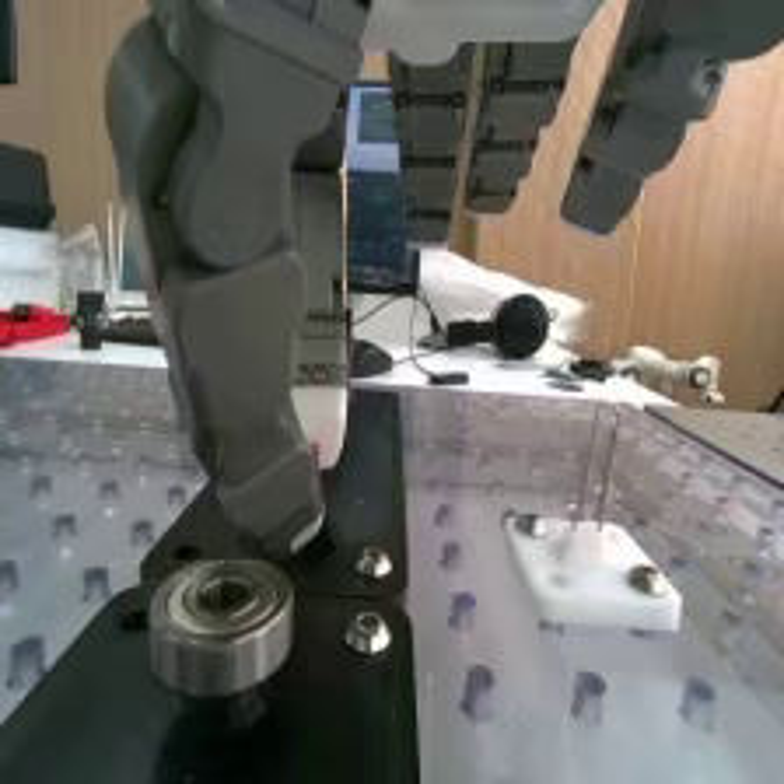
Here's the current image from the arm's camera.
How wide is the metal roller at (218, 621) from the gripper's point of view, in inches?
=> Around 0.9 inches across.
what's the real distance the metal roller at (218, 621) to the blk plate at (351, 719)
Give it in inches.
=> About 1.1 inches apart.
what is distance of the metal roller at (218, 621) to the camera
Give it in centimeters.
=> I'd say 7.8 centimeters.
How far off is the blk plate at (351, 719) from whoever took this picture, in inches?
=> 3.3 inches or so.
